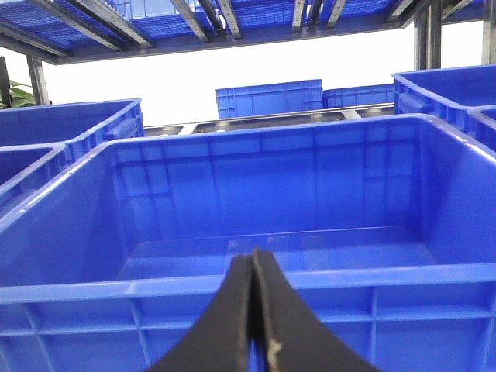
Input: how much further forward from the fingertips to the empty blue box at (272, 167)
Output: Still 39.0 cm.
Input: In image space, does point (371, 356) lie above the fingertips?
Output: No.
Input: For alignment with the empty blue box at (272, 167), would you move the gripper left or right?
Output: Right, I think.
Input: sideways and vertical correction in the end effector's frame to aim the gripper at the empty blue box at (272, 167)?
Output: It's 3.0 cm to the right and 9.7 cm down in the gripper's frame.
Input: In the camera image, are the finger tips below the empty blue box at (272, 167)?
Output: Yes.
